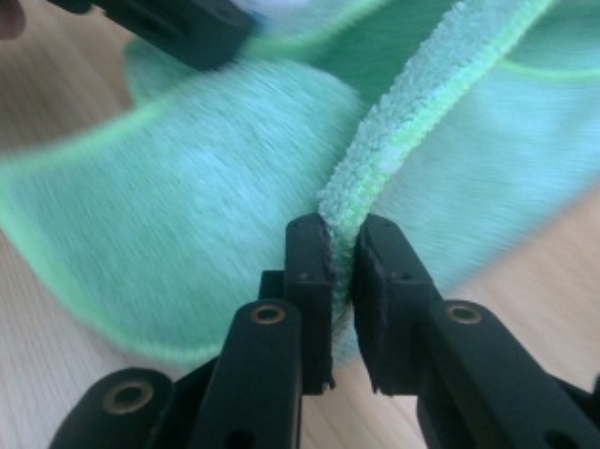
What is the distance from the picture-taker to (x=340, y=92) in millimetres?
157

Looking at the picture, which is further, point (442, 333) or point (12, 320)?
point (12, 320)

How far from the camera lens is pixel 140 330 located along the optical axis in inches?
5.24

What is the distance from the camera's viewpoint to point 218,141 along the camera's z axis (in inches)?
5.87

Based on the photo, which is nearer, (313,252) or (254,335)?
(254,335)

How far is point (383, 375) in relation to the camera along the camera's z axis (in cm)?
7.8

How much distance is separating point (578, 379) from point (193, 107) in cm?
16.2

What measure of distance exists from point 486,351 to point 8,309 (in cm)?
17.1

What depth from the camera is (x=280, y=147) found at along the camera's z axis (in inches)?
5.78

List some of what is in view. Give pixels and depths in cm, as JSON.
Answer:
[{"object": "cloth", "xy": [185, 204], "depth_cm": 14.3}]

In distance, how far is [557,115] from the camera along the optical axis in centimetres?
17.4

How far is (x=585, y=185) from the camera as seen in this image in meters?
0.16

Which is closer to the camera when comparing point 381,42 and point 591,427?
point 591,427

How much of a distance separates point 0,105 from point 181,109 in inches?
4.59

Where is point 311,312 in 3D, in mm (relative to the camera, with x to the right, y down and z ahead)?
(2, 17, 78)

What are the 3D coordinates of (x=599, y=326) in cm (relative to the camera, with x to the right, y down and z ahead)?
(10.3, 3.5, 14.1)

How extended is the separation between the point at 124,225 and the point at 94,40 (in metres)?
0.13

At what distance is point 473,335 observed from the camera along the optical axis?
0.07 meters
